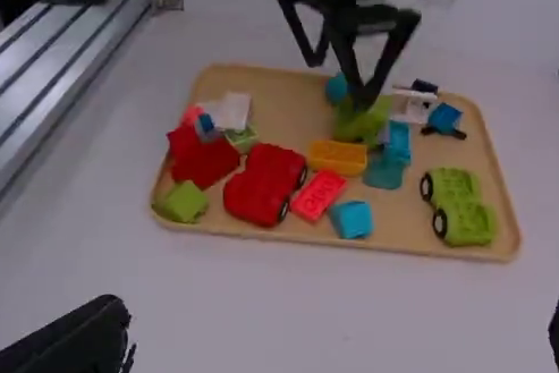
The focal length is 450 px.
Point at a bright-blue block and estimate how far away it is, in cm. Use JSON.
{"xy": [352, 220], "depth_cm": 42.9}
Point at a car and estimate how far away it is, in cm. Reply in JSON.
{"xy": [255, 195], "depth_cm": 42.8}
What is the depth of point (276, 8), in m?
0.694
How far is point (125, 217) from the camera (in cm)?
41.9
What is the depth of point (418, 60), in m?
0.699
